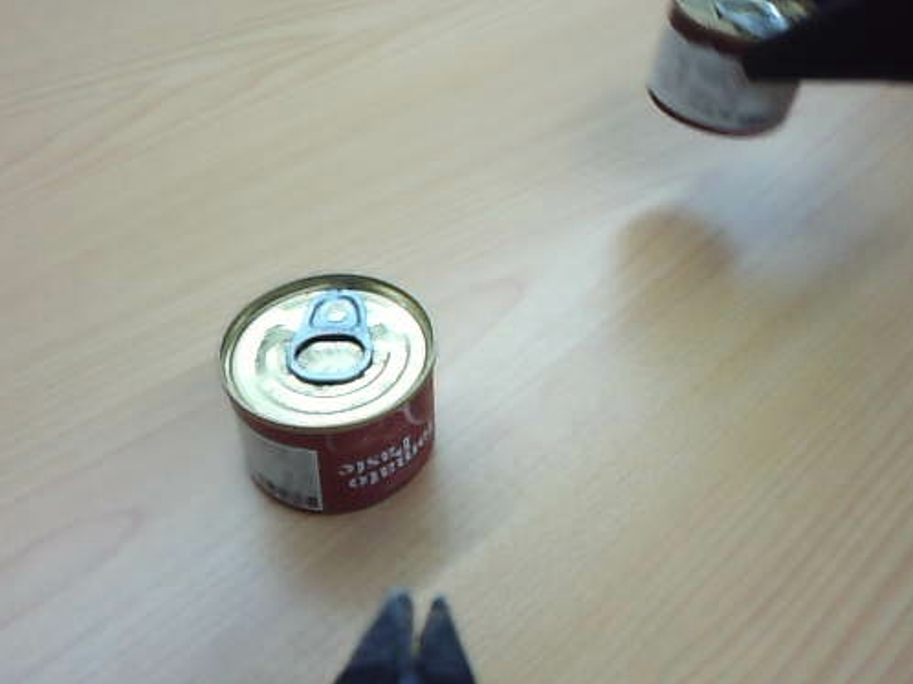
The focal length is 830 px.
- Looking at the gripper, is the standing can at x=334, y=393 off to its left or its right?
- Left.
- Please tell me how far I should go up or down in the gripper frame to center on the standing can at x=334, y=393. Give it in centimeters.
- 4.0 centimeters down.
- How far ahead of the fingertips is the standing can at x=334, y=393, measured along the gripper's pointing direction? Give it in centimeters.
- 10.1 centimeters.
